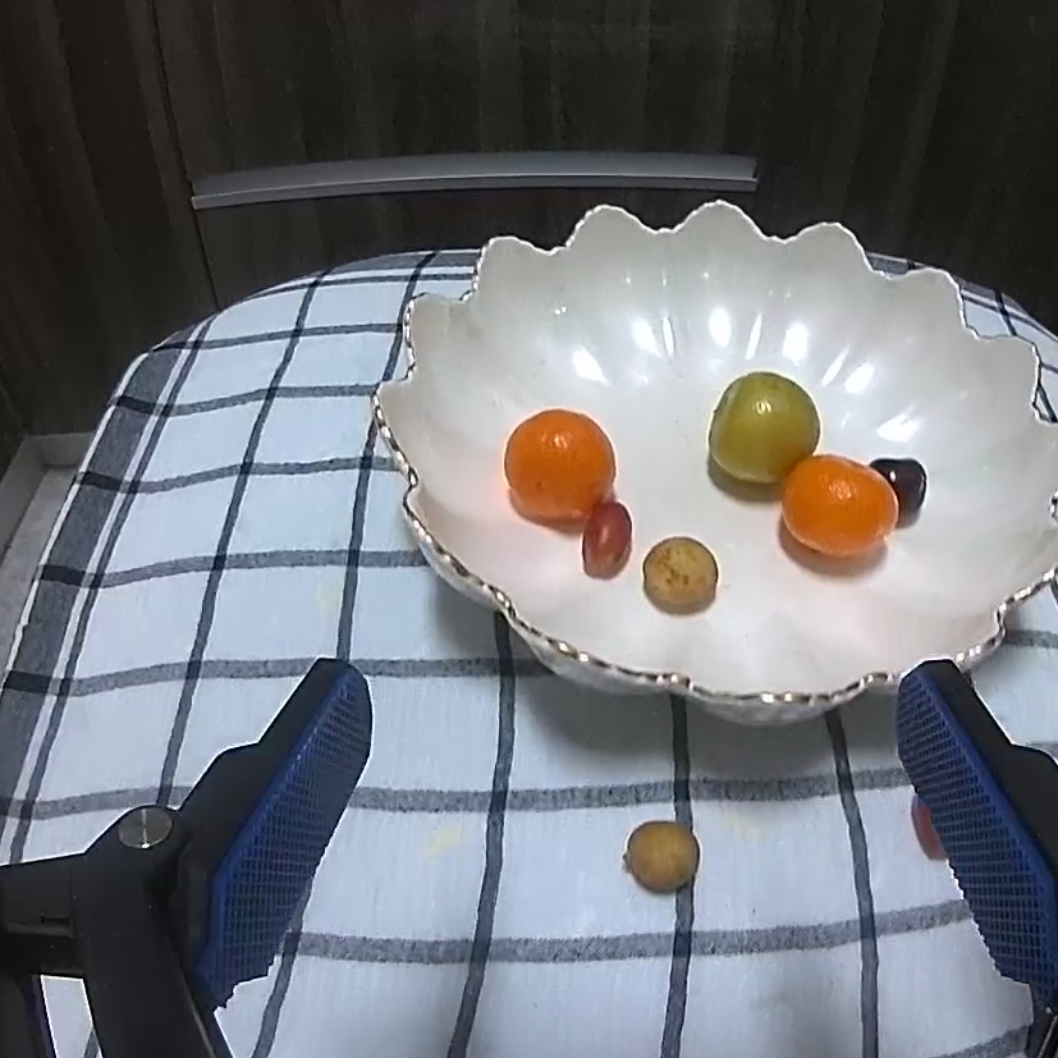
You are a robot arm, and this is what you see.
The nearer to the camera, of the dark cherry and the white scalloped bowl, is the dark cherry.
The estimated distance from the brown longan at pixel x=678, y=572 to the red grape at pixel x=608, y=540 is 32 mm.
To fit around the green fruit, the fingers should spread 45 mm.
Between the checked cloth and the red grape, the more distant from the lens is the red grape.
